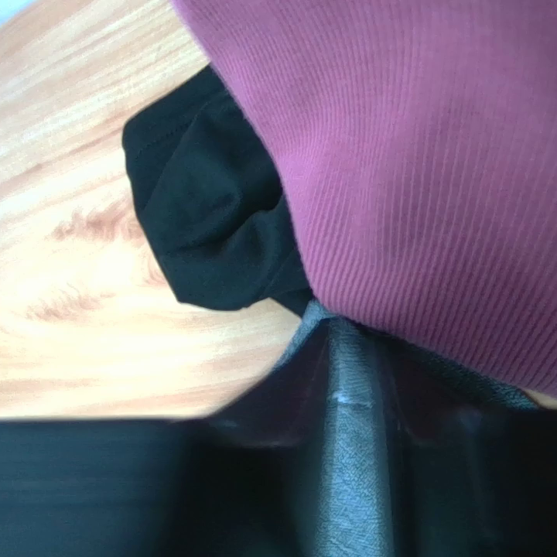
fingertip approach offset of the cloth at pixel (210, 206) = 5 cm
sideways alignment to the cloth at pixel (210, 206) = left 5 cm
